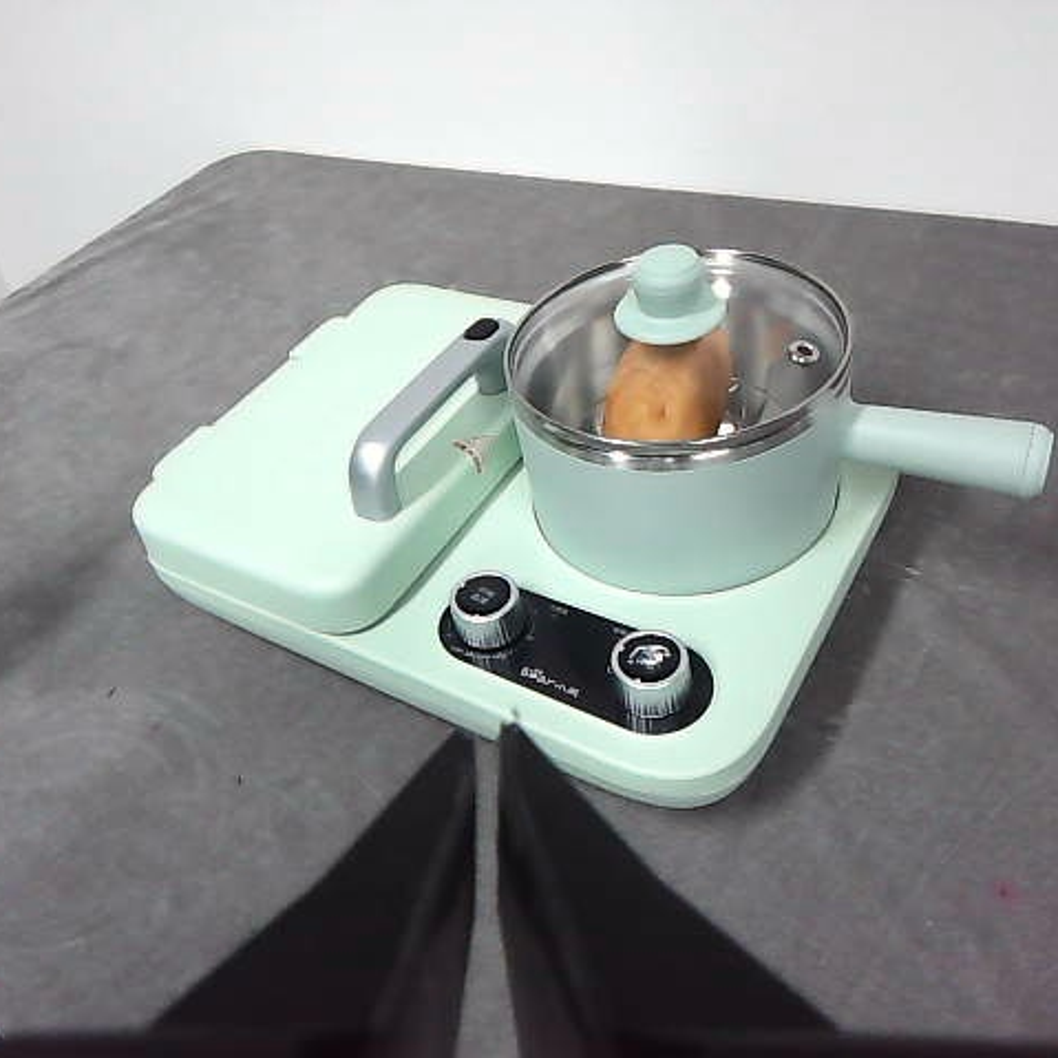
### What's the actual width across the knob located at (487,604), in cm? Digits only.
3.4

